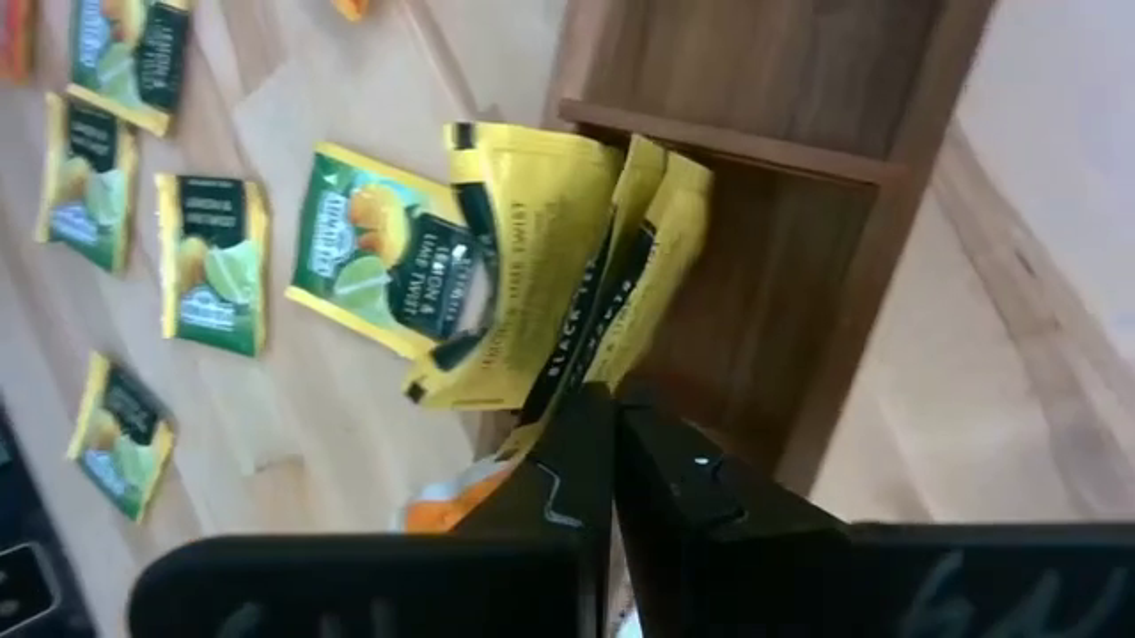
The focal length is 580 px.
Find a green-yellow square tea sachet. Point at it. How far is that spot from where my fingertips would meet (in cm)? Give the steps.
Where the fingertips would meet: pixel (619, 415), depth ≈ 10.9 cm
Green-yellow square tea sachet: pixel (210, 206), depth ≈ 24.9 cm
Forward = object depth - fingertip depth = 24.9 - 10.9 = 14.0 cm
Right of the fingertips ≈ -16.4 cm
Down from the fingertips ≈ -6.6 cm
Total distance = √(forward² + right² + down²) = √(14.0² + (-16.4)² + (-6.6)²) = 22.6 cm
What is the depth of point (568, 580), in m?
0.034
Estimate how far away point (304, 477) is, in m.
0.254
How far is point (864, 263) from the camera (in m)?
0.109
